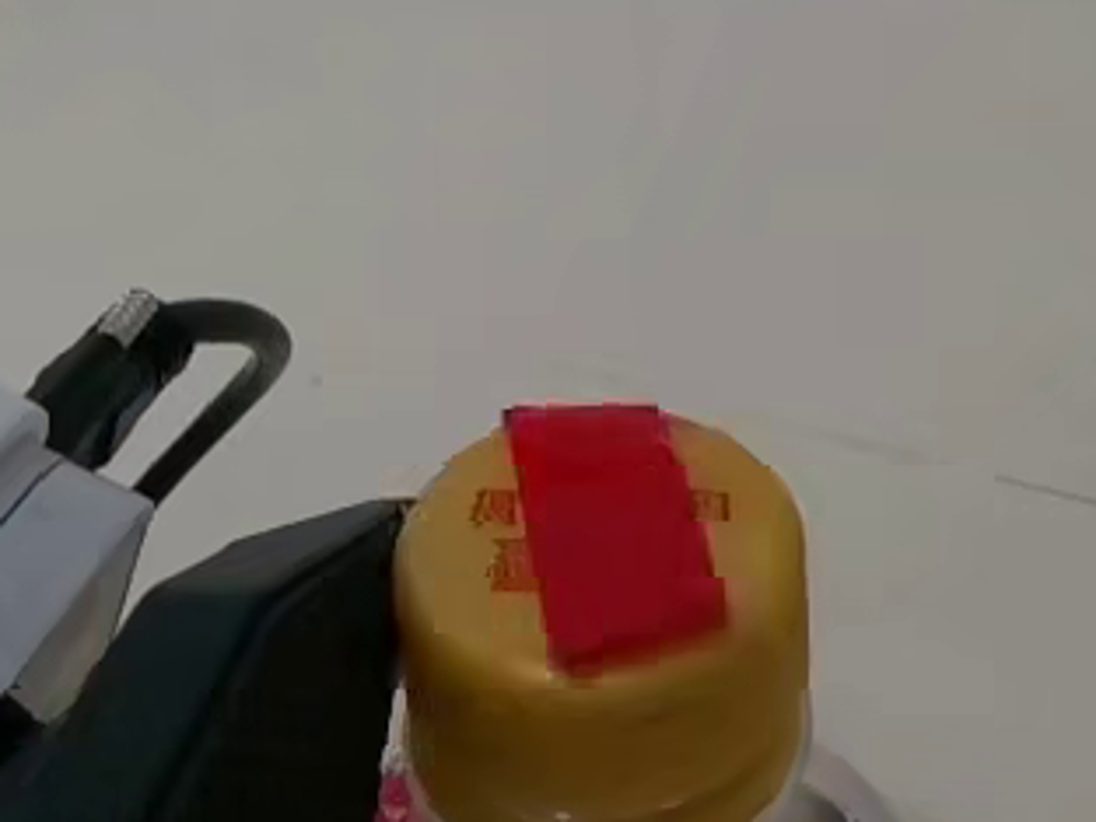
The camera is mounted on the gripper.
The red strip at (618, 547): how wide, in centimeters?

1.1 centimeters.

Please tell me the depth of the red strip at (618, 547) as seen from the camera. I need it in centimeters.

8.8 centimeters.

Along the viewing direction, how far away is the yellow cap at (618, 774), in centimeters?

8.4 centimeters.

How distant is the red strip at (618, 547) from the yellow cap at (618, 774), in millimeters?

14 millimeters.

